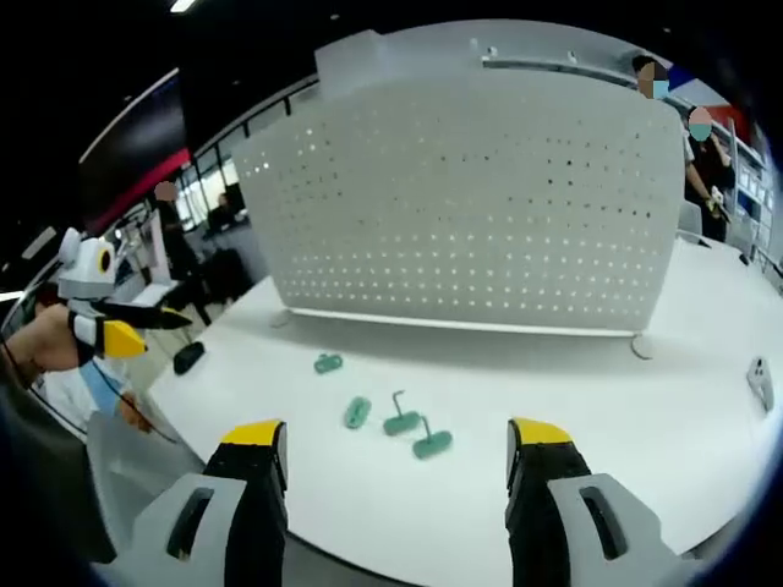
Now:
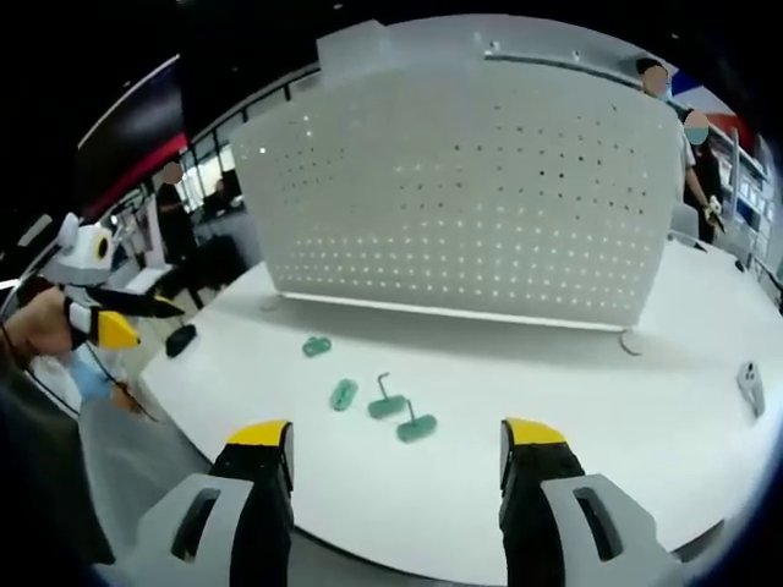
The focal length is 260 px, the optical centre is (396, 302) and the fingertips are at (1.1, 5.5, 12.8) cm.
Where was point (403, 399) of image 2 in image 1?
[417, 416]
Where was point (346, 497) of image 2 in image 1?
[361, 514]
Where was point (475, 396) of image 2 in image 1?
[489, 409]
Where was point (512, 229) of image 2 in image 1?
[519, 239]
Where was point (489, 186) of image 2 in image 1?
[494, 196]
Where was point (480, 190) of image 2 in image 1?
[484, 200]
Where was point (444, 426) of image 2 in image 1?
[460, 441]
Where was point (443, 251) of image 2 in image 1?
[452, 264]
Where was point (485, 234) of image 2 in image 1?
[493, 245]
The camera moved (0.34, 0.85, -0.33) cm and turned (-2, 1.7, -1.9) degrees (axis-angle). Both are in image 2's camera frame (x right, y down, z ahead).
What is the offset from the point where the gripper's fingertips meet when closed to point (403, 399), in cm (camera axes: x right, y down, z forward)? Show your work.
Match in image 1: (417, 416)
Lens distortion: small
Without the rotation = (417, 416) rotated by (2, -1.7, 1.9) degrees = (405, 406)
Shift in y = 406 − 399 = 7 px, too small to triangulate
Depth by eye ≈ 29.3 cm
Right of the camera ≈ 0.8 cm
Down from the camera ≈ 11.6 cm
From the fingertips = (right, down, depth) − fingertips = (0.8, 11.6, 29.3) − (1.1, 5.5, 12.8) = (-0.3, 6.1, 16.5) cm
Would closing now pinch that exact spot? no
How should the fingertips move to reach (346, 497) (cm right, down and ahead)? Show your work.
Match in image 1: (361, 514)
Lens distortion: too large to triangulate
Depth by eye ≈ 20.3 cm
Right of the camera ≈ -4.9 cm
Down from the camera ≈ 19.5 cm
From the fingertips = (right, down, depth) − fingertips = (-4.9, 19.5, 20.3) − (1.1, 5.5, 12.8) = (-6.0, 14.0, 7.5) cm
Would closing now pinch that exact spot? no
